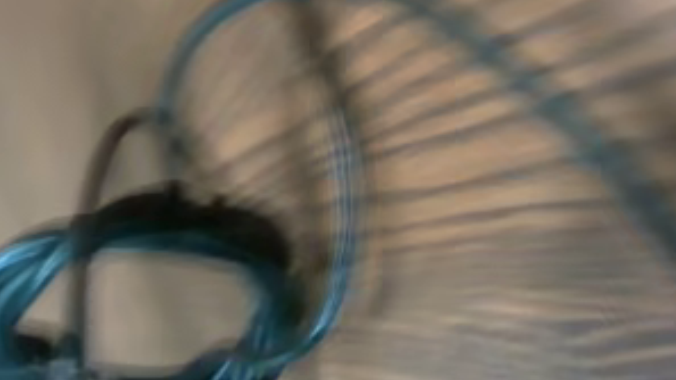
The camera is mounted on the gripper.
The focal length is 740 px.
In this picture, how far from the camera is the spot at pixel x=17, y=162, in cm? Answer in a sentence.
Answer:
The z-distance from the camera to the spot at pixel x=17, y=162 is 73.1 centimeters.
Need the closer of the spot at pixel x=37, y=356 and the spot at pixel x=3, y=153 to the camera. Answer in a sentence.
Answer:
The spot at pixel x=37, y=356 and the spot at pixel x=3, y=153 differ in depth, and the closer of them is the spot at pixel x=37, y=356.
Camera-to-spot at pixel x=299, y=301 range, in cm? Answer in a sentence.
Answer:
Looking through the camera, the spot at pixel x=299, y=301 is about 23.0 centimeters away.
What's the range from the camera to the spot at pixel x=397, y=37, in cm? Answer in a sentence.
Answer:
The z-distance from the camera to the spot at pixel x=397, y=37 is 14.5 centimeters.
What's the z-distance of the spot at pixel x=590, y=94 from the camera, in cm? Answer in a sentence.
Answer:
The distance between the lens and the spot at pixel x=590, y=94 is 11.1 centimeters.
